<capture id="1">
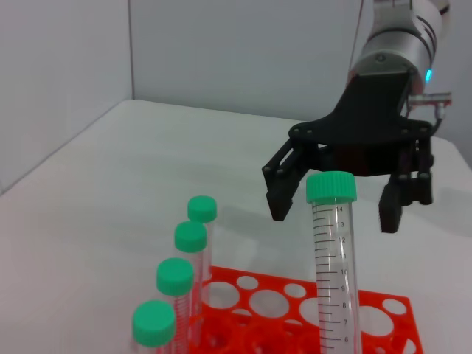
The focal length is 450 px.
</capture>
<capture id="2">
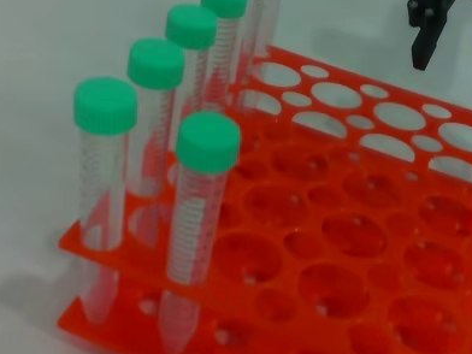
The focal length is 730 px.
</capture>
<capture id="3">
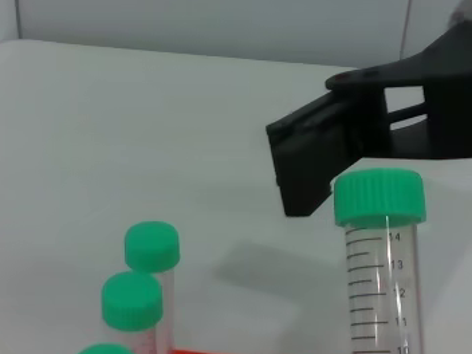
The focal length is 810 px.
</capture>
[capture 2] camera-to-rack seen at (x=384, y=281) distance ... 0.297 metres.
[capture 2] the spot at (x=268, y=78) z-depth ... 0.428 metres.
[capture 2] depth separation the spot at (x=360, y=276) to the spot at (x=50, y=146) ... 0.116 metres.
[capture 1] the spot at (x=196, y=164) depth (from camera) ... 0.613 metres.
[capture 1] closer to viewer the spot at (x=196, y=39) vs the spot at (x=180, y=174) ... The spot at (x=180, y=174).
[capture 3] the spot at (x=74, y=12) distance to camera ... 0.790 metres.
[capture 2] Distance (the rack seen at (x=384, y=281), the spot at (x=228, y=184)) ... 0.080 metres.
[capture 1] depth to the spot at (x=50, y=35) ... 0.537 metres.
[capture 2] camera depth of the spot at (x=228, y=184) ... 0.326 metres.
